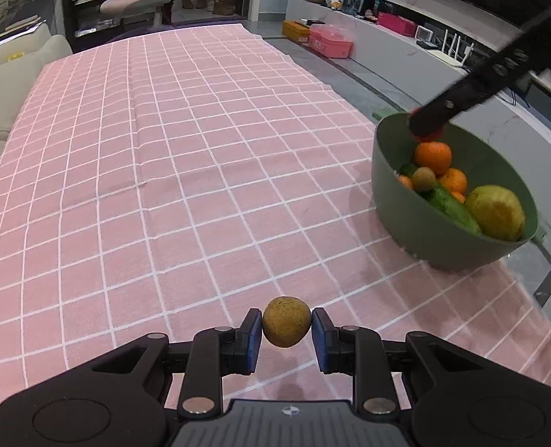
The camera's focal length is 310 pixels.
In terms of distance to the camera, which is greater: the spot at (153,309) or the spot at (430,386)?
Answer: spot at (153,309)
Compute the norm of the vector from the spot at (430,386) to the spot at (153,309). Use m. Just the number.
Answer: 0.214
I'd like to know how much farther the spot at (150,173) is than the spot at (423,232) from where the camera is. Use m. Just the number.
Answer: 0.090
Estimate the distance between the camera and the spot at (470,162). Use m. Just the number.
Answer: 0.330
